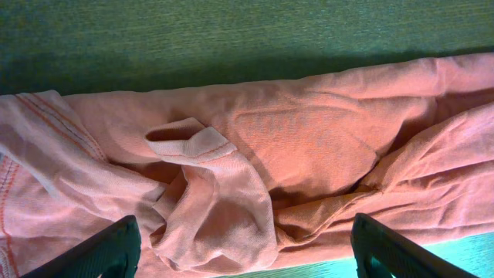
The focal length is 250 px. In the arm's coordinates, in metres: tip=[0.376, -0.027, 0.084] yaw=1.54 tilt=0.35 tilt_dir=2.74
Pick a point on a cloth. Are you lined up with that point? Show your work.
Cloth: pixel (244, 165)
Spot straight below the gripper: (234, 184)
Offset right in the image ~ 0.005 m
Offset up in the image ~ 0.012 m
Image right, in the arm's axes = (cos(yaw), sin(yaw)) = (cos(1.54), sin(1.54)) = (0.031, 1.000)
Image up, in the arm's axes = (-sin(yaw), cos(yaw)) = (-1.000, 0.031)
Move = offset right * image right + offset up * image up = 0.005 * (0.031, 1.000) + 0.012 * (-1.000, 0.031) = (-0.012, 0.005) m
Target = tip + move = (0.376, -0.027) + (-0.012, 0.005) = (0.364, -0.022) m
Length of the move = sqrt((-0.012)**2 + 0.005**2) = 0.013 m
Lined up (within 0.02 m)? 0.013 < 0.02, so yes
